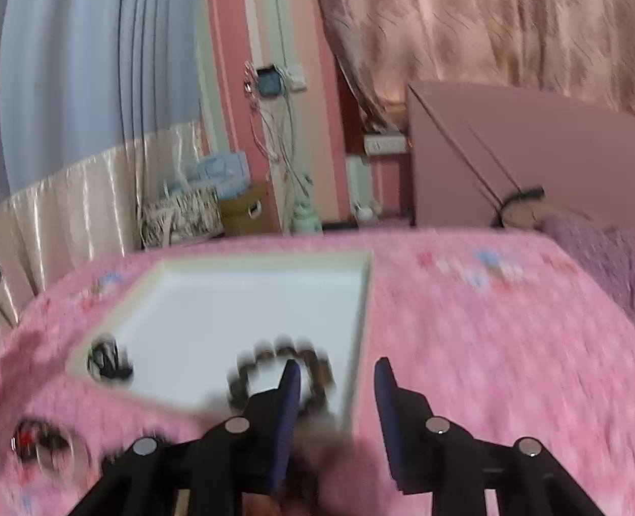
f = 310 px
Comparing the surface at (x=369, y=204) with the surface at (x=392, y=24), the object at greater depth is the surface at (x=369, y=204).
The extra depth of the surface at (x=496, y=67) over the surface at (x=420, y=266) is 44.1 cm.
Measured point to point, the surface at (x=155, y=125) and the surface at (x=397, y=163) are 85.0 cm apart.
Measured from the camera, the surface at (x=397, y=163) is 107.7 cm away.
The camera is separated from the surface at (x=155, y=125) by 86.2 cm.
